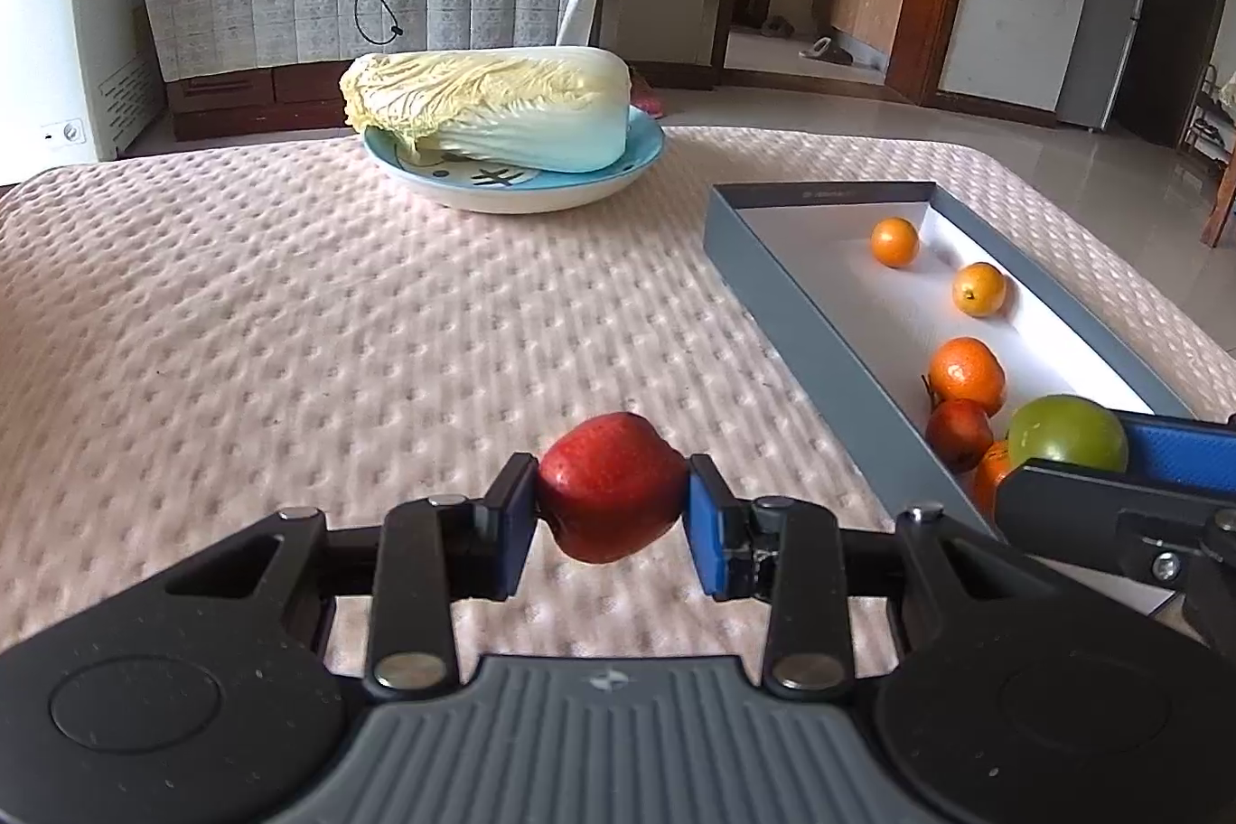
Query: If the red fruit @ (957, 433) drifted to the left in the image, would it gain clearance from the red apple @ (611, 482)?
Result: No.
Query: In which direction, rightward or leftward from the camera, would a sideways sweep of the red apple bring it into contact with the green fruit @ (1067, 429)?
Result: Rightward.
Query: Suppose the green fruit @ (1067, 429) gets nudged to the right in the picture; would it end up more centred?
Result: No.
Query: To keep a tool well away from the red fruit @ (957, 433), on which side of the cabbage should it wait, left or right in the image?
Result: Left.
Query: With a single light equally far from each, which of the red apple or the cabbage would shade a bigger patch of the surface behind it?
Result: The cabbage.
